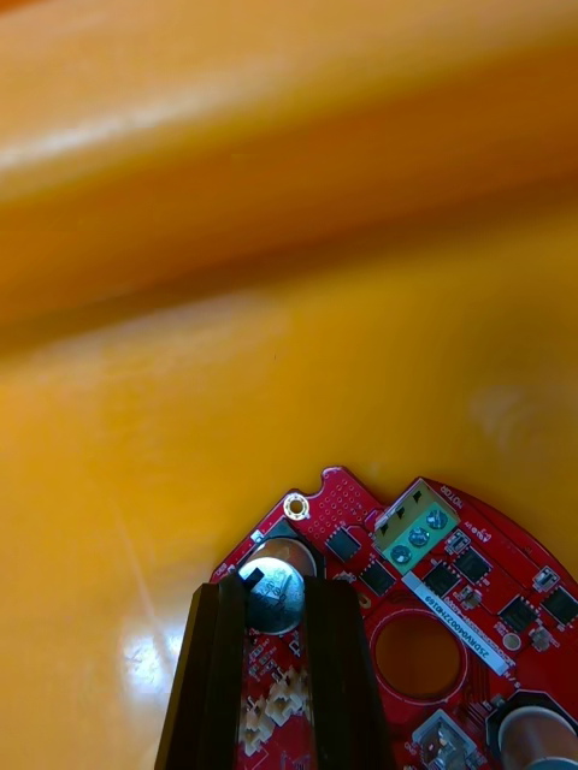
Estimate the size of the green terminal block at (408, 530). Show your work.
Real span ≈ 1.9 cm
Edges: (384, 555), (441, 498)
Span in the image = √((441 - 384)² + (555 - 498)²) = 81 px
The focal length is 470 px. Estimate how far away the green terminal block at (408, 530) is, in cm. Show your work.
Depth = focal length · real span / span in the image = 470 · 1.9 / 81 = 11.0 cm
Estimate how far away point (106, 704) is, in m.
0.127
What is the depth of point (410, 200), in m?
0.100
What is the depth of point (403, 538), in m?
0.110
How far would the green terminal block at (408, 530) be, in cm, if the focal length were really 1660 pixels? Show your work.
Depth = focal length · real span / span in the image = 1660 · 1.9 / 81 = 38.9 cm
